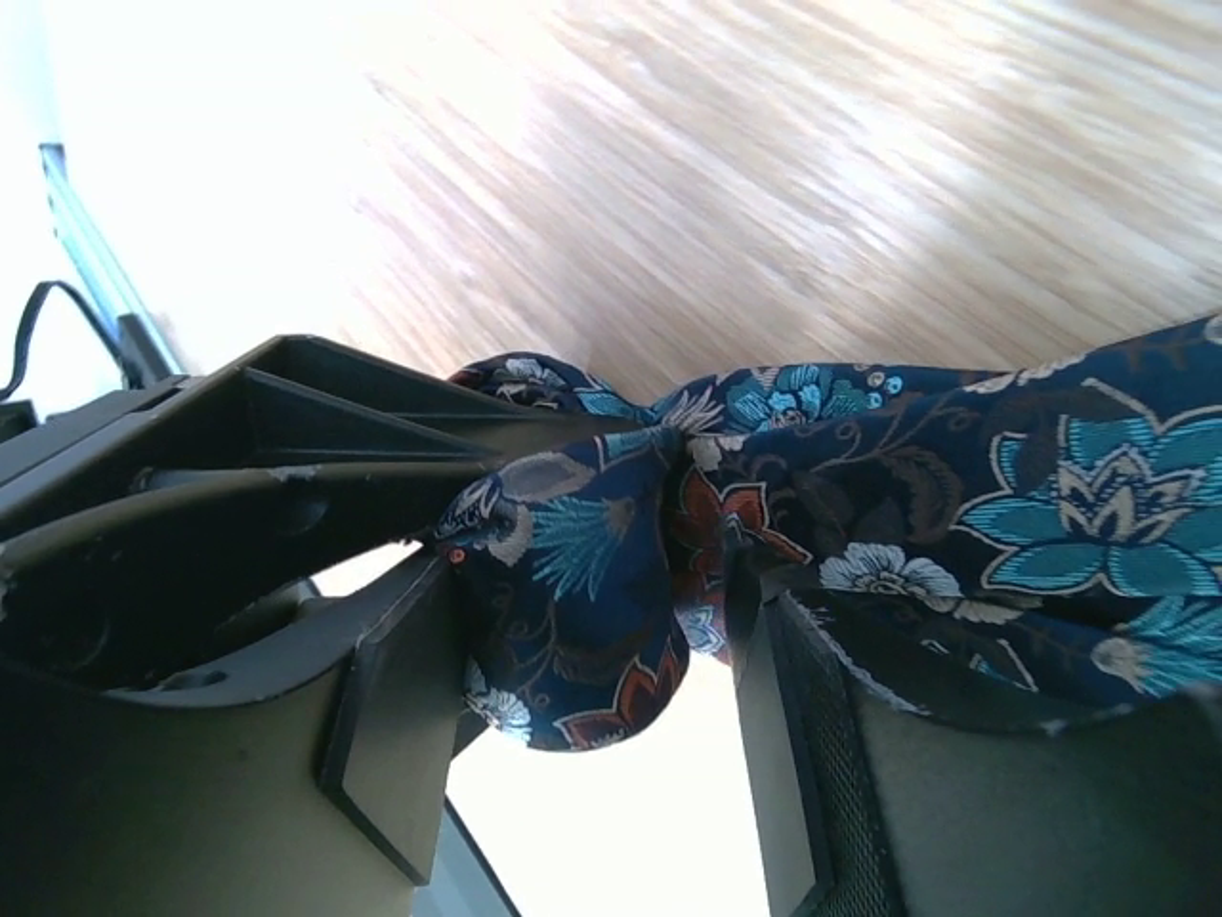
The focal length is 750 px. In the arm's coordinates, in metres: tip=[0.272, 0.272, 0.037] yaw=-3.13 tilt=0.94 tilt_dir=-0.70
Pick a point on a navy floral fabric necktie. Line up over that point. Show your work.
Navy floral fabric necktie: at (575, 554)
Going straight down, the gripper lands at: (686, 513)
Gap right in the picture ≈ 0.019 m (measured in the arm's xy plane; from this camera angle, the point appears left of the landing spot)
Gap up in the picture ≈ 0.013 m (measured in the arm's xy plane; from this camera angle, the point appears below the landing spot)
Picture right, in the arm's axes = (cos(yaw), sin(yaw)) = (cos(-3.13), sin(-3.13)) = (-1.000, -0.012)
Picture up, in the arm's axes = (-sin(yaw), cos(yaw)) = (0.012, -1.000)
Move = gap right * picture right + gap up * picture up = 0.019 * (-1.000, -0.012) + 0.013 * (0.012, -1.000) = (-0.019, -0.013) m
Goal = tip + move = (0.272, 0.272) + (-0.019, -0.013) = (0.253, 0.259) m
Distance to move = sqrt((-0.019)^2 + (-0.013)^2) = 0.023 m
Lined up to begin with (within 0.02 m)? 0.023 >= 0.02, so no
